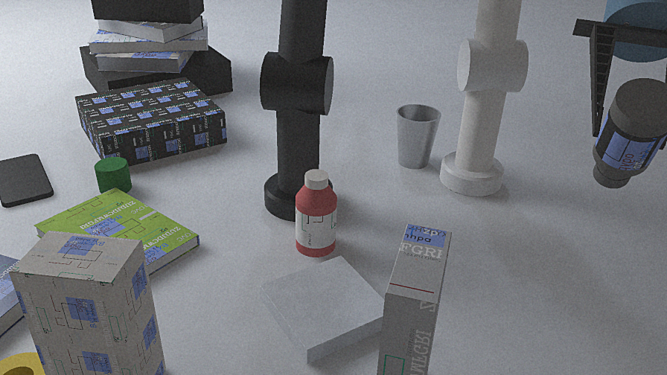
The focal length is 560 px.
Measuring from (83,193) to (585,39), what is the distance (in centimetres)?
144.7

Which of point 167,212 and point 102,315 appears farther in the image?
point 167,212

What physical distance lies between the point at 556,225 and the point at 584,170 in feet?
0.653

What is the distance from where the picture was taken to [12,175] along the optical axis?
2.901ft

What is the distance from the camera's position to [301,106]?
0.730 meters

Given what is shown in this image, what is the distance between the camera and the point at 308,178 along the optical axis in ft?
2.302

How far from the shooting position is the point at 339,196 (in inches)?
34.42

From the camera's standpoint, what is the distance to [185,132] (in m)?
0.962

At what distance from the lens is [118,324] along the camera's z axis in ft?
1.539

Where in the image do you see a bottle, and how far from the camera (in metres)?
(316, 216), 0.710 metres

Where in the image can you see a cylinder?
[113,174]

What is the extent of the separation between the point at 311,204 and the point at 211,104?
0.400 meters

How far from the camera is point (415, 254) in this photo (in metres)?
0.462

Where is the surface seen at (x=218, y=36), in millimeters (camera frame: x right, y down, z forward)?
(-322, -425, 1565)

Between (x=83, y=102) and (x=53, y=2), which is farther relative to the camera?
(x=53, y=2)

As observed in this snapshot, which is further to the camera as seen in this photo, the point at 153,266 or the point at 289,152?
the point at 289,152

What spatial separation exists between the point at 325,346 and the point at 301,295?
7.6cm

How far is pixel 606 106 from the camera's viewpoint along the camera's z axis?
1.215 meters

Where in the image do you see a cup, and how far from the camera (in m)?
(416, 134), 0.911 m

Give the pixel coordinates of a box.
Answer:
(151, 120)

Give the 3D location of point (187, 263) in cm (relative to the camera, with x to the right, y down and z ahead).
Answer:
(-19.1, 9.8, 72.7)
